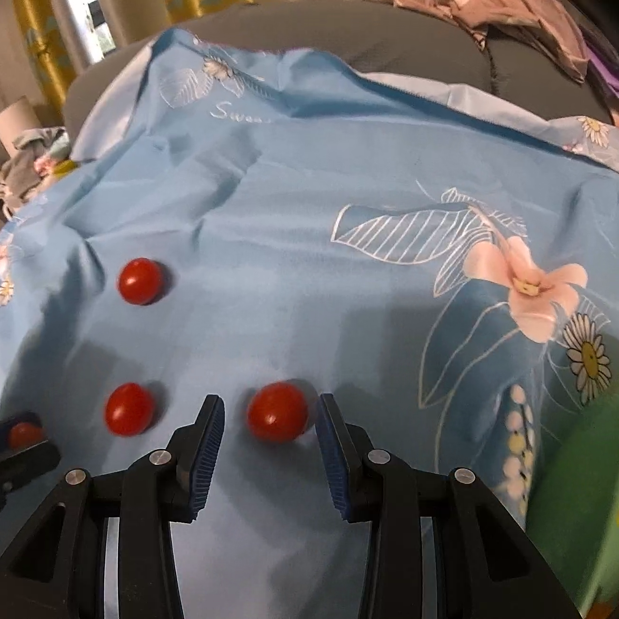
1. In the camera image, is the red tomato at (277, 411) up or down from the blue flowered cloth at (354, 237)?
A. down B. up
A
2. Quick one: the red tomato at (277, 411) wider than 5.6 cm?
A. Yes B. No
B
